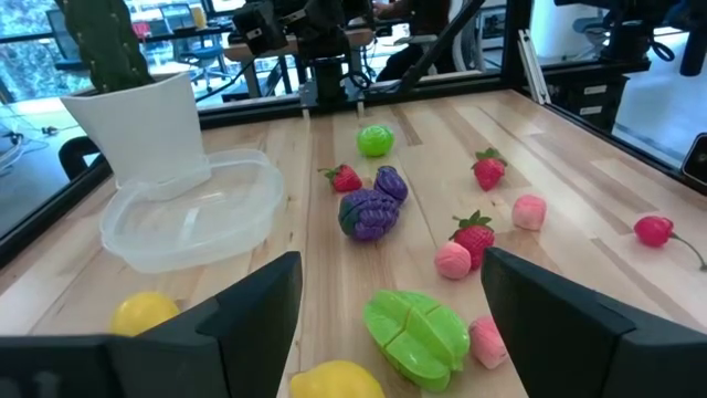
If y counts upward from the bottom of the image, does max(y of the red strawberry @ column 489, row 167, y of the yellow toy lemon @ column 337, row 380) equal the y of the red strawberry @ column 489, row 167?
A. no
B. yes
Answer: B
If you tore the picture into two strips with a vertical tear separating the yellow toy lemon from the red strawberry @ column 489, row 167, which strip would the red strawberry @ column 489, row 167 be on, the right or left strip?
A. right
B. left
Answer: A
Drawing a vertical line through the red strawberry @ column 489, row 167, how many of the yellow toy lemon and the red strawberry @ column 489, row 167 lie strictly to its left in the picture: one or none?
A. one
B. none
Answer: A
